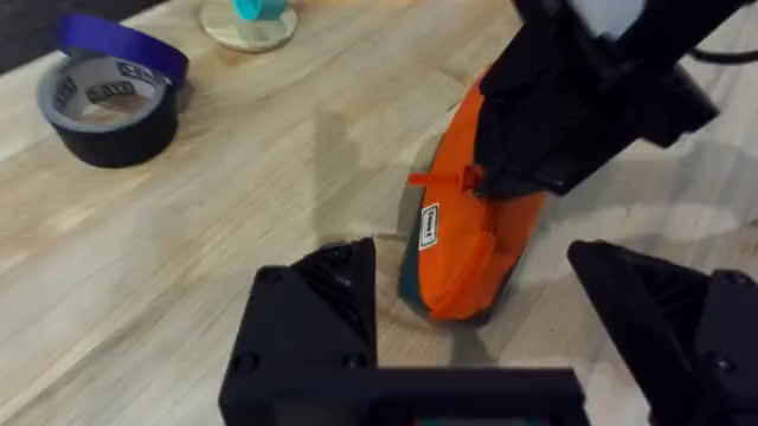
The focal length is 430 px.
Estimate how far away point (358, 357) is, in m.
0.103
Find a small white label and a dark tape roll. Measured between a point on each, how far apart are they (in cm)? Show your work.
Small white label: at (430, 213), depth ≈ 34.8 cm
Dark tape roll: at (92, 78), depth ≈ 37.8 cm
Offset across the image ≈ 31.5 cm
Depth offset = 37.8 - 34.8 = 3.0 cm
Straight-line distance = sqrt(offset across the image^2 + depth offset^2) = sqrt(31.5^2 + 3.0^2) = 31.6 cm
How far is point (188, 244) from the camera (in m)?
0.346
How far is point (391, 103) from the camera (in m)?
0.458
